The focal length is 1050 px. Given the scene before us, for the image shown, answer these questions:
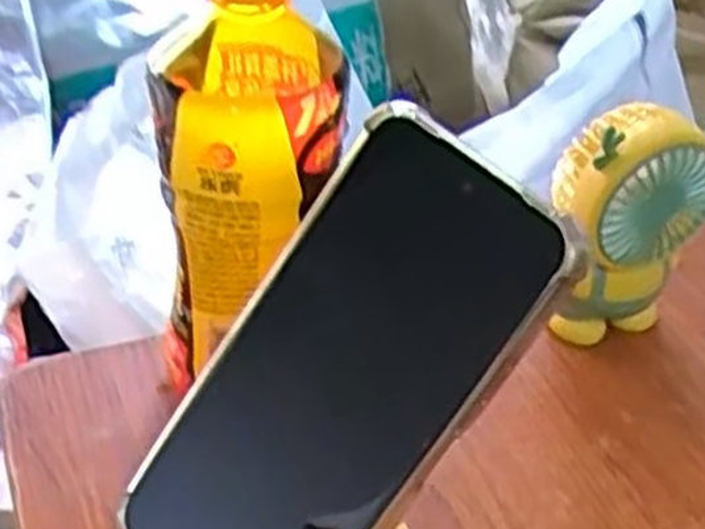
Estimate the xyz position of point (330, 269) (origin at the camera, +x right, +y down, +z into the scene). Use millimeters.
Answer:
(-7, 2, 348)

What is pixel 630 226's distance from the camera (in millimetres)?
445

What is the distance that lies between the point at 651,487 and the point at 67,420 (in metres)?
0.239

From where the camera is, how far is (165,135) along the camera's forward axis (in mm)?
372

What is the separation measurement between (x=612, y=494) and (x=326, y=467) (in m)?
0.114

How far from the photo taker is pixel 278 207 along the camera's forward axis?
371mm

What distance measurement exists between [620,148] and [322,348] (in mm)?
147

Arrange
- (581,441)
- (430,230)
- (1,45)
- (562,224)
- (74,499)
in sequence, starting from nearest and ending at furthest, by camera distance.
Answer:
1. (562,224)
2. (430,230)
3. (74,499)
4. (581,441)
5. (1,45)

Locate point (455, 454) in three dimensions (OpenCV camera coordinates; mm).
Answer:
(41, 76, 419)

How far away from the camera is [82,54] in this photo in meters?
1.030

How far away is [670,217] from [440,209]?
0.149 metres

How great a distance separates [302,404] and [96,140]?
1.337 ft

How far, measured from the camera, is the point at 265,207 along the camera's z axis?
369 millimetres

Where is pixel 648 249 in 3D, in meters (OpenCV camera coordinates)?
(0.128, -0.006, 0.459)

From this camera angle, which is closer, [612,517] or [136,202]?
[612,517]

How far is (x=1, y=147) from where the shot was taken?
896 millimetres

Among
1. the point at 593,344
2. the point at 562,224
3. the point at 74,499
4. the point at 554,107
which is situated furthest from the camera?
the point at 554,107

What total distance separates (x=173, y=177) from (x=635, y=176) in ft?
0.617

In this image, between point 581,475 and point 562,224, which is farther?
point 581,475

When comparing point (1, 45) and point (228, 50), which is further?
point (1, 45)

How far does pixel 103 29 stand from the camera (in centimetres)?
105.6

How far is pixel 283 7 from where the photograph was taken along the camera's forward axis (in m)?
0.364

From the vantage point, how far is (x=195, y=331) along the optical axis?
416mm
